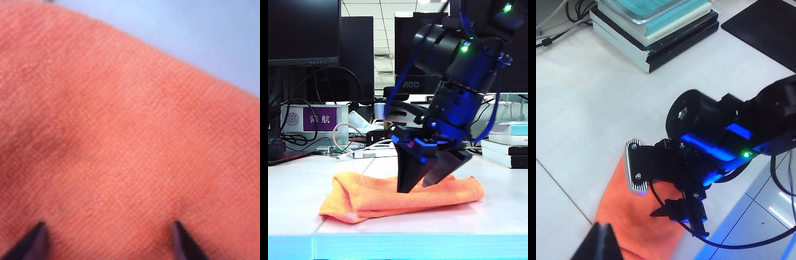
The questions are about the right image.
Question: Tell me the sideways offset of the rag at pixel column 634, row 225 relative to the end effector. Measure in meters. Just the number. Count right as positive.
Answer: 0.018

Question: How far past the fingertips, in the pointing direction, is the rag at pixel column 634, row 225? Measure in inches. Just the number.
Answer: 8.5

